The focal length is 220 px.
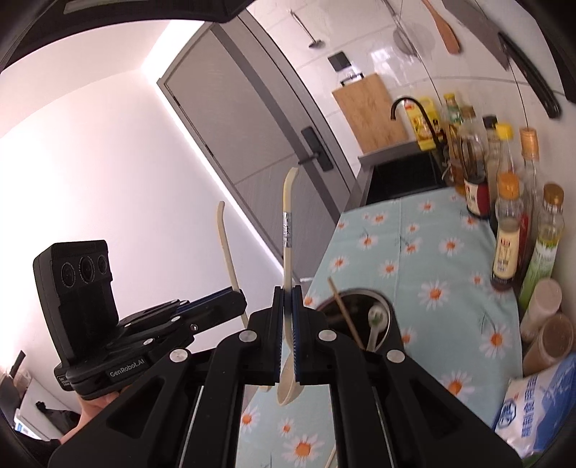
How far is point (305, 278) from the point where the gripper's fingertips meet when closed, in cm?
192.2

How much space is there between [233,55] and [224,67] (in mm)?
106

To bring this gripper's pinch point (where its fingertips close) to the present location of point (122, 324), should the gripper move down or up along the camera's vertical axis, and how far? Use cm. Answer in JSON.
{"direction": "down", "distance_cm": 3.9}

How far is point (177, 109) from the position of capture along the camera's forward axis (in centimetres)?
133.3

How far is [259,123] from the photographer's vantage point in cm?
121.7

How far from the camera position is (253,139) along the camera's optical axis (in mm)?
1310

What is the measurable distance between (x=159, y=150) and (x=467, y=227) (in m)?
1.720

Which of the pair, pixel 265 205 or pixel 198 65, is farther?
pixel 265 205

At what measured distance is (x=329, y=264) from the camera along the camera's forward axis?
58.9 centimetres

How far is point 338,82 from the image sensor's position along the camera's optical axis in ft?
2.834

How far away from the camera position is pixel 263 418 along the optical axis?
12.02 inches

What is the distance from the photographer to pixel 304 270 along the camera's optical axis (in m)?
1.935

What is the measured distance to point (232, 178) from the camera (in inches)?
62.51

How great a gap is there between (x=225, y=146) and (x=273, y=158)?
1.218ft

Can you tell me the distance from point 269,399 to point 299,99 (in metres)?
1.256

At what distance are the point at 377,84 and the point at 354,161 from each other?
454mm

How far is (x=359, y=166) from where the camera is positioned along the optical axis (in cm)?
113.0

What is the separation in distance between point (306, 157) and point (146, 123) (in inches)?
46.98

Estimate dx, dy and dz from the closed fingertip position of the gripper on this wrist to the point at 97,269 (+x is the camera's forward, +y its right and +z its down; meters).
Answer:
(0.008, -0.163, -0.010)

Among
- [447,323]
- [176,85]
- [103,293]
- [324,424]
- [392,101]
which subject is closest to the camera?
[103,293]

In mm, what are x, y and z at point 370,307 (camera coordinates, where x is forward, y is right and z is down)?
(248, 104, 84)

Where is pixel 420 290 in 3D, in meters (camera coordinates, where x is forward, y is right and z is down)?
(0.362, 0.259, 0.099)

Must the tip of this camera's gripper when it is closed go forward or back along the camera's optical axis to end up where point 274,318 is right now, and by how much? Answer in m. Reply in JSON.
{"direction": "back", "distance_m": 0.037}

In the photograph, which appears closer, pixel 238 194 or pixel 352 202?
pixel 352 202

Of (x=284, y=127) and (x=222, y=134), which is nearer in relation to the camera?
(x=284, y=127)

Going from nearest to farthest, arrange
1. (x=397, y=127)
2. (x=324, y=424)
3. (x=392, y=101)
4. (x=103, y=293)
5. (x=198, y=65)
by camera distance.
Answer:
1. (x=103, y=293)
2. (x=324, y=424)
3. (x=392, y=101)
4. (x=397, y=127)
5. (x=198, y=65)

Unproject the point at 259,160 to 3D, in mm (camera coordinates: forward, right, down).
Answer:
(1398, -179, -525)
